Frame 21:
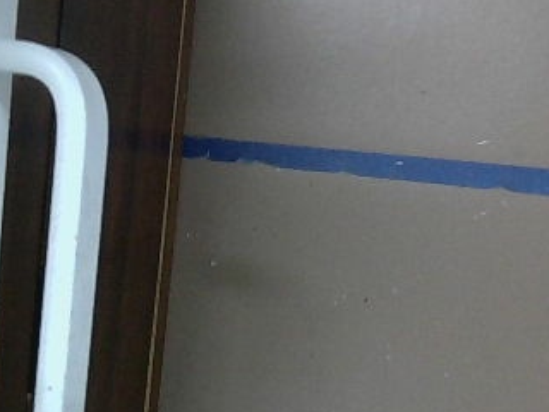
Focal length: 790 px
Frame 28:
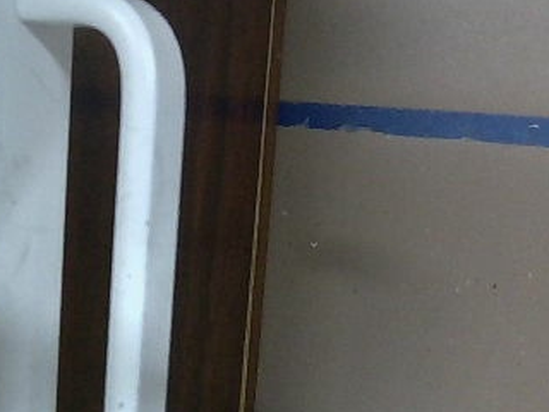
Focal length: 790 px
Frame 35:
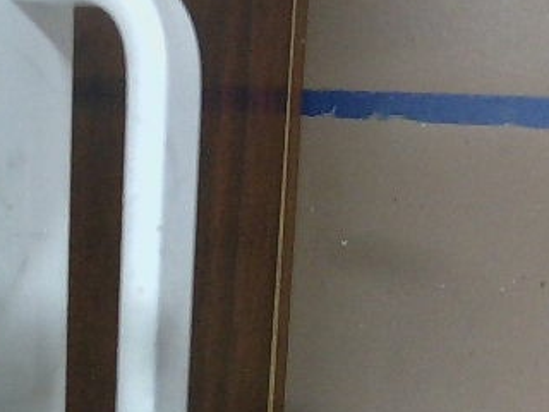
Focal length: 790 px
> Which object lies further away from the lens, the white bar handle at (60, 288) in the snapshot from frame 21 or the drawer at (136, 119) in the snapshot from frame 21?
drawer
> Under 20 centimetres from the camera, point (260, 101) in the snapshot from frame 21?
nope
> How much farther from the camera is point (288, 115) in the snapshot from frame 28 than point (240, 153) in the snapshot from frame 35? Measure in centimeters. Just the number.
6.2
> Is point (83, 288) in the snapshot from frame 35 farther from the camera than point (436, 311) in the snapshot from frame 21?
nope
